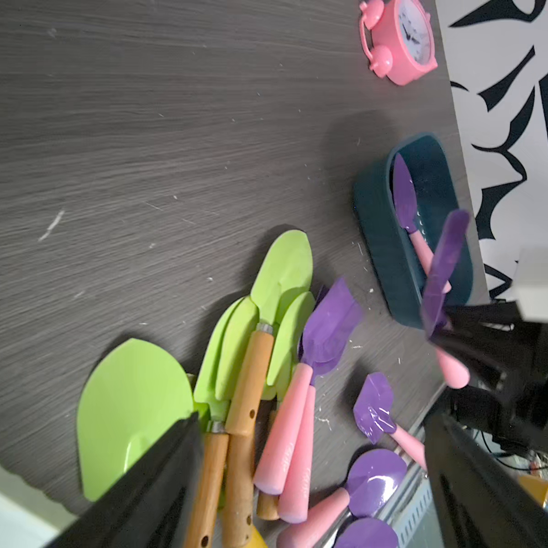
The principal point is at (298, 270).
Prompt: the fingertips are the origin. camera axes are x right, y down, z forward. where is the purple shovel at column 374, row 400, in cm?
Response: (8.2, 10.6, 27.9)

